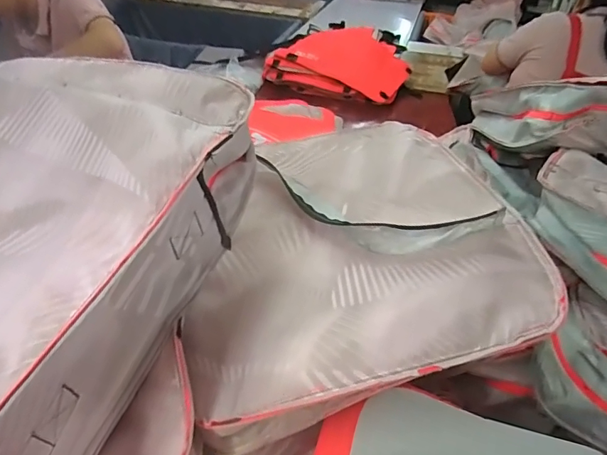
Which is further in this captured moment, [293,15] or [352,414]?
[293,15]

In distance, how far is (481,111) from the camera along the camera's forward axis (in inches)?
37.00

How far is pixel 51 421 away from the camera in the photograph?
328 mm

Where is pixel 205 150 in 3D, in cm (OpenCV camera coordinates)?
(-8.4, -6.6, 40.6)

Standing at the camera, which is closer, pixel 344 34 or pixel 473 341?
pixel 473 341

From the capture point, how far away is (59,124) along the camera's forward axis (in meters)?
0.443

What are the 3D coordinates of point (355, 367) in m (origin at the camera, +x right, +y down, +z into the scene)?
(0.044, 0.119, 0.403)

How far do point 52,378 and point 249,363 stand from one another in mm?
175

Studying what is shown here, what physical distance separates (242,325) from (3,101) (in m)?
0.329

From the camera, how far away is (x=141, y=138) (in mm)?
410

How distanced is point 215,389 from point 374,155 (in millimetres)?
386

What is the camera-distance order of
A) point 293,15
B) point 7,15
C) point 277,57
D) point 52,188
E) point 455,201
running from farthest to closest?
point 293,15 > point 277,57 > point 7,15 > point 455,201 > point 52,188

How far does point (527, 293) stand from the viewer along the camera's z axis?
0.431 metres

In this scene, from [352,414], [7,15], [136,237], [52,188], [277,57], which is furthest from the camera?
[277,57]

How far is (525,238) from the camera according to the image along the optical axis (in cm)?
47.2

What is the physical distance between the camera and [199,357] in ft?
1.490

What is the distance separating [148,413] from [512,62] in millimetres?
1576

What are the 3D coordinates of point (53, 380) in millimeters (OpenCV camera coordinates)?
(-167, 102, 317)

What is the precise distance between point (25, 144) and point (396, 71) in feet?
5.013

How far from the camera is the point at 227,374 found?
448mm

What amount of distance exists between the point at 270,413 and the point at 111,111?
0.307 m

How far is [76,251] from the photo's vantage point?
349mm

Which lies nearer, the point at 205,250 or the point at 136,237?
the point at 136,237
